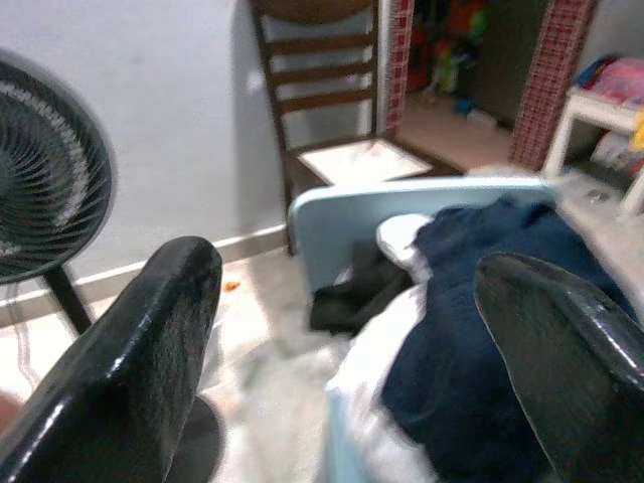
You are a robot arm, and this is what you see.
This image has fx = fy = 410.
From where the picture was taken, pixel (370, 222) is about 588 mm away.
Of pixel (388, 175) and pixel (23, 121), the one with the larger depth is pixel (388, 175).
Seen from the camera, of pixel (513, 339) and pixel (242, 83) the further one is pixel (242, 83).
Seen from the camera, pixel (599, 438) lies at a depth of 64 mm.
Measured from the camera, pixel (21, 170) is 493 mm away.
Pixel (388, 175) and pixel (599, 438) sit about 1064 mm from each other.
